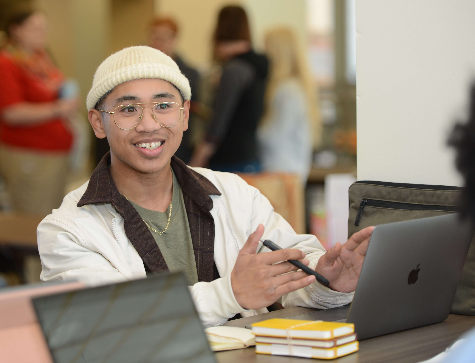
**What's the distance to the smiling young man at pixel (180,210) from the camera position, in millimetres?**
1477mm.

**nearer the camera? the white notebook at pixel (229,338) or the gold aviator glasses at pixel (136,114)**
The white notebook.

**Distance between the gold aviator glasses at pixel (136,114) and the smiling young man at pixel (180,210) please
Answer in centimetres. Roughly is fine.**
19cm.

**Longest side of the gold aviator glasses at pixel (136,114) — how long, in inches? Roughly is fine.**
5in.

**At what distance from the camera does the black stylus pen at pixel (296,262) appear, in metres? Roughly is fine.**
1.20m.

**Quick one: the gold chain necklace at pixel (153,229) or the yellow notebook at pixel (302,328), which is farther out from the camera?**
The gold chain necklace.

